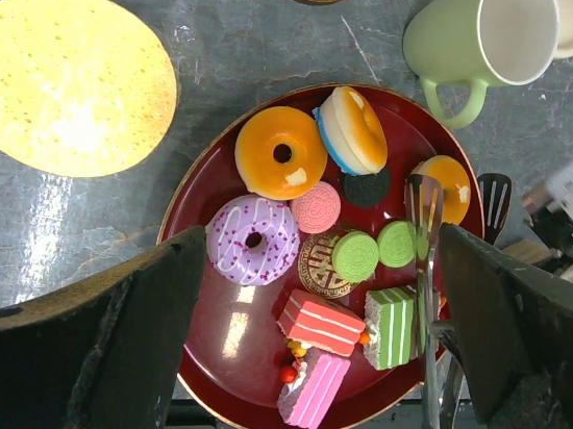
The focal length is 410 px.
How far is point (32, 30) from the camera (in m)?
0.22
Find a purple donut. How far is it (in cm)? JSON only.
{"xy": [252, 240], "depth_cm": 31.4}
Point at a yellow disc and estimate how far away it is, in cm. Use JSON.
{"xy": [75, 80], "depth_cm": 23.0}
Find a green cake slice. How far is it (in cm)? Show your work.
Location: (391, 327)
Edges: (390, 288), (390, 368)
Apparent size = 368 − 288 = 80 px
Actual size ≈ 7.0 cm
Depth = focal length × actual size / apparent size = 410 × 7.0 / 80 = 35.9 cm
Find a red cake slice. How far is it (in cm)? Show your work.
Location: (320, 323)
Edges: (283, 308), (357, 342)
Apparent size = √((357 − 283)² + (342 − 308)²) = 81 px
Actual size ≈ 7.1 cm
Depth = focal length × actual size / apparent size = 410 × 7.1 / 81 = 35.9 cm
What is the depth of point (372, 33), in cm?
34.9
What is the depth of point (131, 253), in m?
0.29
